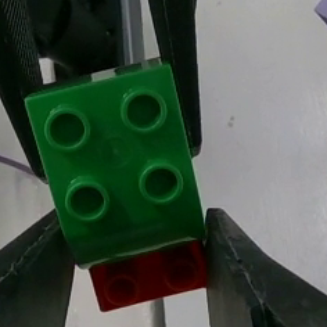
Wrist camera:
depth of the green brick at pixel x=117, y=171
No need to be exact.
approximately 12 centimeters

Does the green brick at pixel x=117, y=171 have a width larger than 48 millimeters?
no

